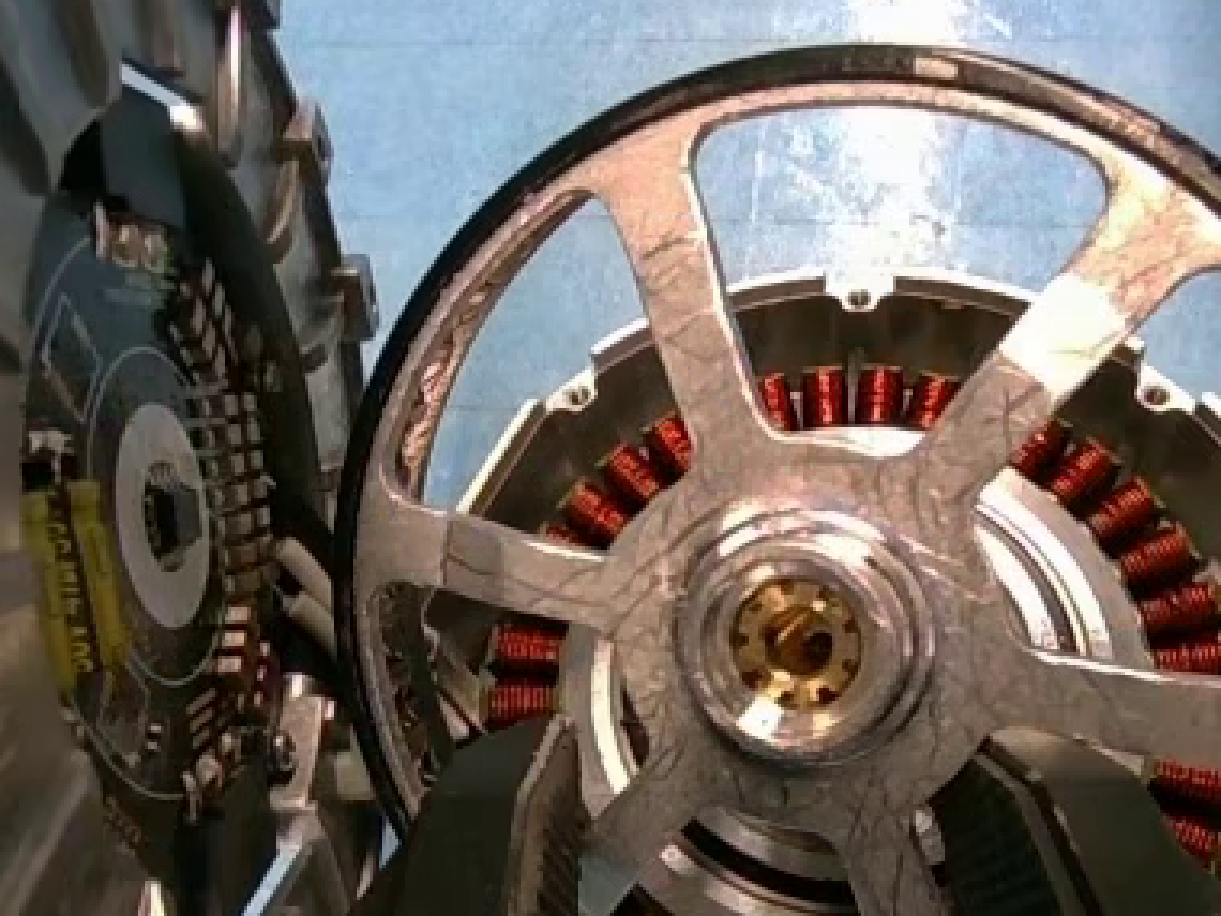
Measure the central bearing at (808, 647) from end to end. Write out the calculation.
True size ≈ 1.8 cm
Edges: (764, 515), (844, 756)
Size in pixels = sqrt((844 - 764)^2 + (756 - 515)^2) = 254 px
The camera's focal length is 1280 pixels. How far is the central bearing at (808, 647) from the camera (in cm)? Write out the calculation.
Depth = focal length * true size / size in pixels = 1280 * 1.8 / 254 = 9.1 cm
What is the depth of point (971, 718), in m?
0.091
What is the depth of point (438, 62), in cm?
22.7
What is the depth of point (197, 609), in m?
0.096
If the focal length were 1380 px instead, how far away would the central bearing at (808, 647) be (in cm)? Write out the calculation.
Depth = focal length * true size / size in pixels = 1380 * 1.8 / 254 = 9.8 cm
